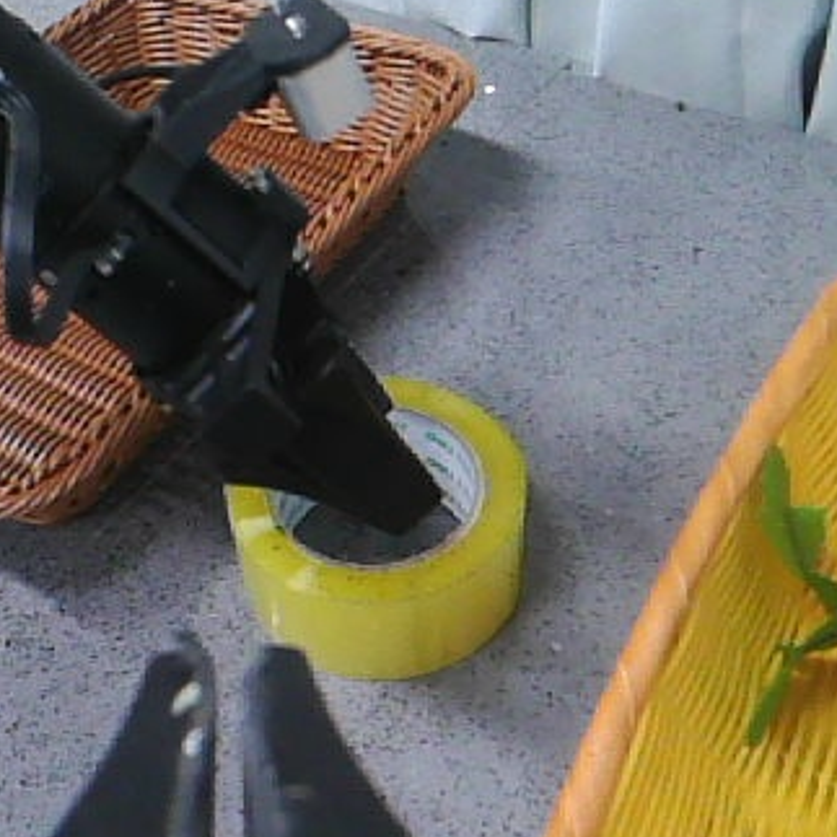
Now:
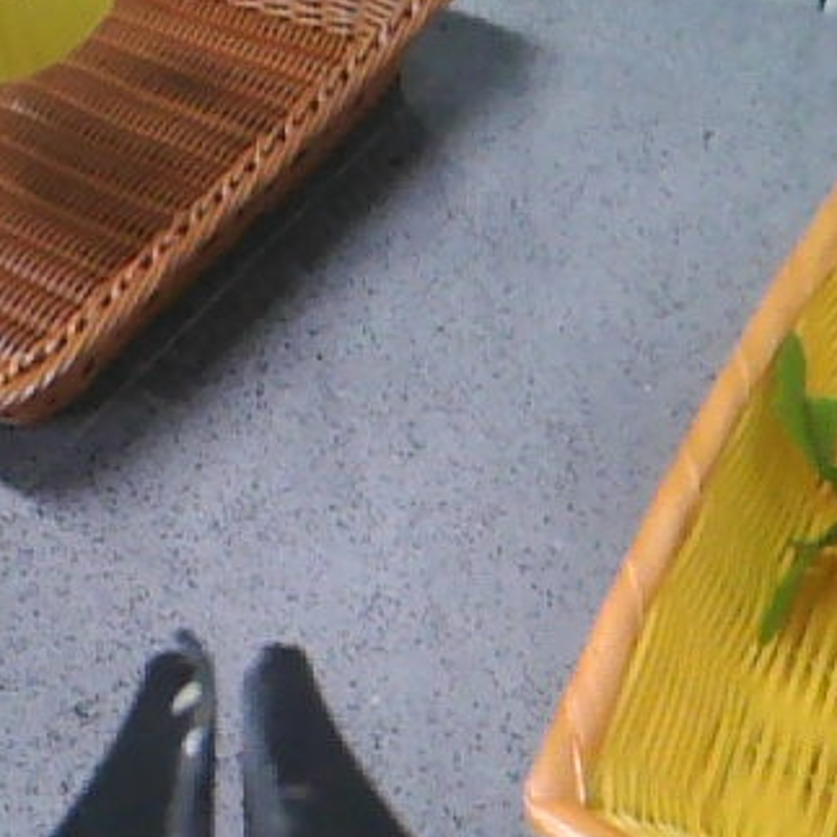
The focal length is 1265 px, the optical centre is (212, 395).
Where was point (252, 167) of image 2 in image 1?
hidden
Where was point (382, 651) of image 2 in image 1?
[389, 750]
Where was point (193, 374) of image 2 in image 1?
[207, 476]
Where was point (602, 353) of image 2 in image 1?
[598, 460]
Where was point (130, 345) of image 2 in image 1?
[148, 448]
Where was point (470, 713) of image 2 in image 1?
[474, 811]
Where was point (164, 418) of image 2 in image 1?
[180, 519]
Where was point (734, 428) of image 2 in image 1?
[721, 538]
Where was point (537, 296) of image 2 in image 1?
[536, 404]
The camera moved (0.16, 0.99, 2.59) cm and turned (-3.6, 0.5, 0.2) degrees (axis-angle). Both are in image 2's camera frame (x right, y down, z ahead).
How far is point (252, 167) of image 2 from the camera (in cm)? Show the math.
Same point in image 1: hidden, so can't triangulate
Depth ≈ 50.1 cm
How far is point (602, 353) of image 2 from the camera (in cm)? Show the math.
Same point in image 1: (598, 460)
Lens distortion: small
Without the rotation = (598, 460) rotated by (3.6, -0.5, -0.2) degrees = (586, 379)
Parallax in y = 379 - 353 = 26 px
Pixels from centre = 379 - 395 = -16 px
Depth = (focal length × move down - pixels from centre × move ahead) / parallax = (1265 × 0.99 - (-16) × 2.59) / 26 = (1252.35 - (-41.44)) / 26 = 1293.79 / 26 = 49.8 cm
